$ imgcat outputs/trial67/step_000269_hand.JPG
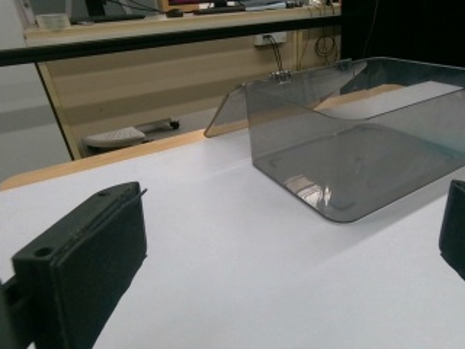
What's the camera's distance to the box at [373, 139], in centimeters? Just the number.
23.9

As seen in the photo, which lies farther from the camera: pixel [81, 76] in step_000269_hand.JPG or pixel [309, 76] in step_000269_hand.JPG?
pixel [81, 76] in step_000269_hand.JPG

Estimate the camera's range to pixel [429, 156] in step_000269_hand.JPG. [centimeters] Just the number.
29.2

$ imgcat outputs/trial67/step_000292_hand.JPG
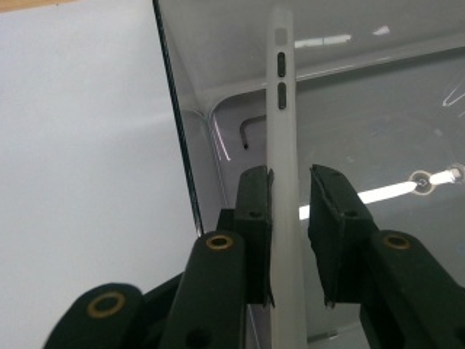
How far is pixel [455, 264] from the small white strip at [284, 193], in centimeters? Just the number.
13.1

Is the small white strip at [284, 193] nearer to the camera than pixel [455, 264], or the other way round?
small white strip at [284, 193]

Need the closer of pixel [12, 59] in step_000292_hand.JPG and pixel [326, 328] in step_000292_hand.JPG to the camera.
pixel [326, 328] in step_000292_hand.JPG

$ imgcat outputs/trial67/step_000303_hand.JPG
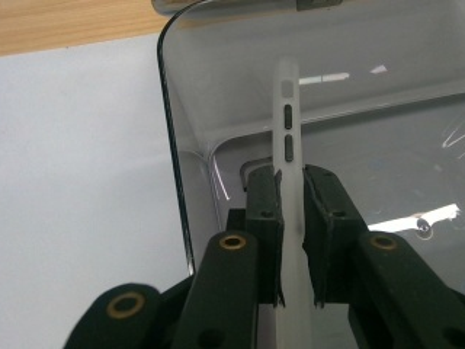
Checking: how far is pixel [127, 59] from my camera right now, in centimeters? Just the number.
23.4

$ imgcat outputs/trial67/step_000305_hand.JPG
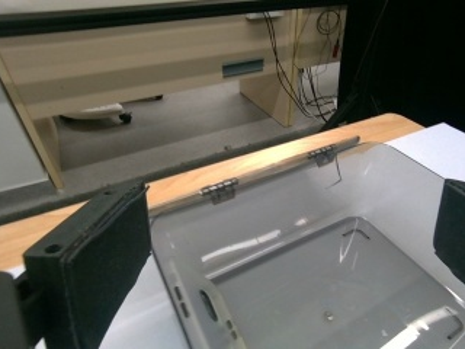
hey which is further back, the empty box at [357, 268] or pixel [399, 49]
pixel [399, 49]

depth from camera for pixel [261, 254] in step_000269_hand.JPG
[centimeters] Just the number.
25.4

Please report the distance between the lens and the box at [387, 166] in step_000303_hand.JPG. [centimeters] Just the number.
18.7

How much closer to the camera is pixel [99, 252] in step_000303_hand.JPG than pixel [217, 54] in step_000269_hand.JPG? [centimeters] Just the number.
129.0

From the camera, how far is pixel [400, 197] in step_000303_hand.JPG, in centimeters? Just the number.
17.9

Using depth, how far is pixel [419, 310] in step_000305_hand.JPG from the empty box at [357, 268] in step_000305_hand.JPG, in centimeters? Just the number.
6.1

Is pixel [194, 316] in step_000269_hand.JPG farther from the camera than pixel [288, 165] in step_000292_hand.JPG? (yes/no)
Yes

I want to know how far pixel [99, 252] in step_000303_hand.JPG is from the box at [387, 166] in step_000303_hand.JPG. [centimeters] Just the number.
17.6

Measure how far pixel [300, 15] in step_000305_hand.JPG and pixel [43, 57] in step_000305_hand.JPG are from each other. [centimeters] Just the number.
103.6

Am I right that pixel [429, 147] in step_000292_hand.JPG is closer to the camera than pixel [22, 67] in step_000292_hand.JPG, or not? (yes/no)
Yes

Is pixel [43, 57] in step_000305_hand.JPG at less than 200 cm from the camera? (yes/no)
Yes

